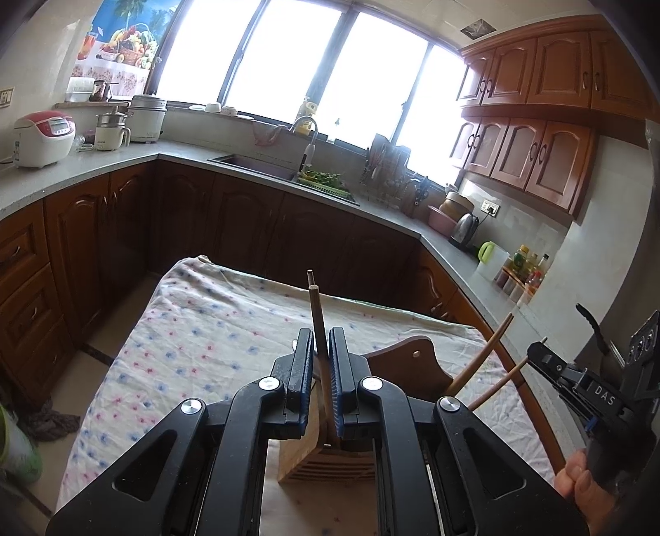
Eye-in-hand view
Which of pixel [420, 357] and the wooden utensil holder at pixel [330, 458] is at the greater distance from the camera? pixel [420, 357]
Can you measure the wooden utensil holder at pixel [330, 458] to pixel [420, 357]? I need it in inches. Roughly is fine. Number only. 4
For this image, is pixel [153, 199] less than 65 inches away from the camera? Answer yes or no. yes
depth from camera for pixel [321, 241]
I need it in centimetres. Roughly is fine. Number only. 125
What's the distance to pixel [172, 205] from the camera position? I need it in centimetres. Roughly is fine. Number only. 113
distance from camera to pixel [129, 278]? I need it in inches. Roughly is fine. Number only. 44
